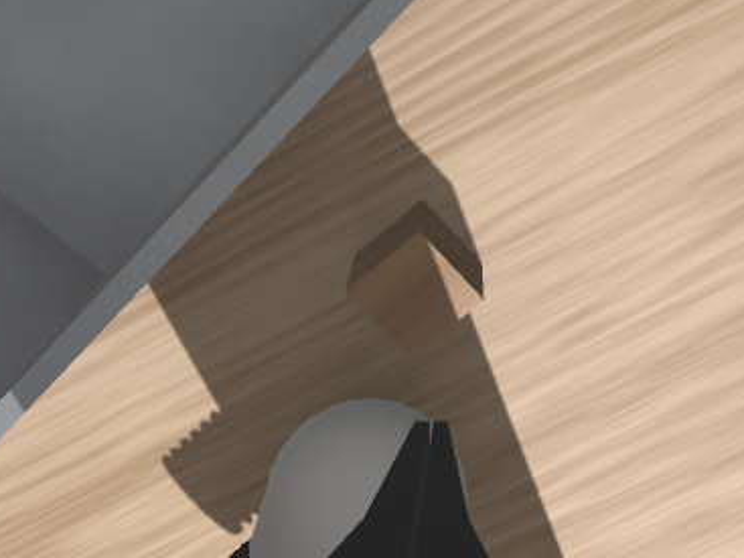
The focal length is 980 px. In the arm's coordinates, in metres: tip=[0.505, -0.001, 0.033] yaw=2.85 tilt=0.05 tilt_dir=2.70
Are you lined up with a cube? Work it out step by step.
Cube: at (416, 279)
Spot straight below the gripper: (438, 302)
Offset right in the picture ≈ -0.006 m
Offset up in the picture ≈ 0.007 m
Picture right, in the arm's axes = (cos(yaw), sin(yaw)) = (cos(2.85), sin(2.85)) = (-0.958, 0.287)
Picture up, in the arm's axes = (-sin(yaw), cos(yaw)) = (-0.287, -0.958)
Move = offset right × picture right + offset up × picture up = -0.006 × (-0.958, 0.287) + 0.007 × (-0.287, -0.958) = (0.004, -0.008) m
New position = tip + move = (0.505, -0.001) + (0.004, -0.008) = (0.509, -0.009) m
Distance to move = √(0.004² + (-0.008)²) = 0.009 m
Lined up (within 0.02 m)? 0.009 < 0.02, so yes
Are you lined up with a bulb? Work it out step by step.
Bulb: at (329, 477)
Spot straight below the gripper: (438, 302)
Offset right in the picture ≈ -0.026 m
Offset up in the picture ≈ -0.038 m
Picture right, in the arm's axes = (cos(yaw), sin(yaw)) = (cos(2.85), sin(2.85)) = (-0.958, 0.287)
Picture up, in the arm's axes = (-sin(yaw), cos(yaw)) = (-0.287, -0.958)
Move = offset right × picture right + offset up × picture up = -0.026 × (-0.958, 0.287) + (-0.038) × (-0.287, -0.958) = (0.036, 0.029) m
New position = tip + move = (0.505, -0.001) + (0.036, 0.029) = (0.541, 0.028) m
Distance to move = √(0.036² + 0.029²) = 0.046 m
Lined up (within 0.02 m)? 0.046 ≥ 0.02, so no
